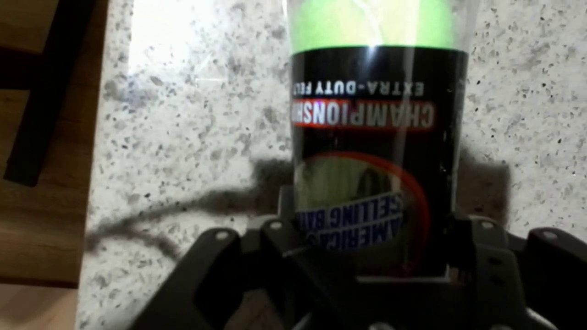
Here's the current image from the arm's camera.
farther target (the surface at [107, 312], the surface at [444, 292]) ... surface at [107, 312]
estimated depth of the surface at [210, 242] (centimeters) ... 11.1
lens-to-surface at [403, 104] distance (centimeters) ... 11.3
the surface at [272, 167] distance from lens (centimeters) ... 18.4
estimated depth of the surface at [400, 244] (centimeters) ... 12.1
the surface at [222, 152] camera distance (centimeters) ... 17.8
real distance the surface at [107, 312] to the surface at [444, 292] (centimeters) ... 17.6
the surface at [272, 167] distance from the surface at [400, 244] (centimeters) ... 8.5
